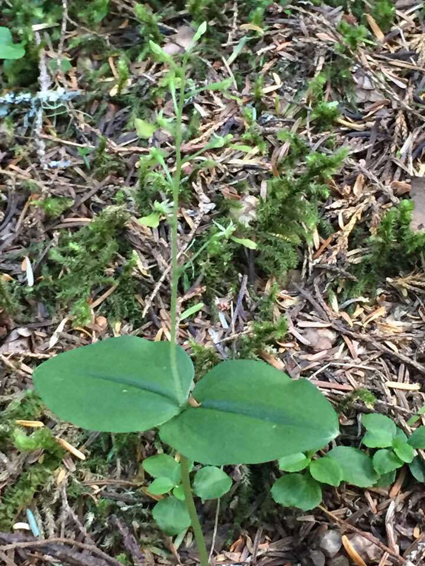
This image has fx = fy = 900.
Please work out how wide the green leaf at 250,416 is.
I'd estimate 3.3 centimetres.

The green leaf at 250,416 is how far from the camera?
Estimated at 28.7 centimetres.

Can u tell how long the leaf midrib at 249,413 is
Probably 4.4 centimetres.

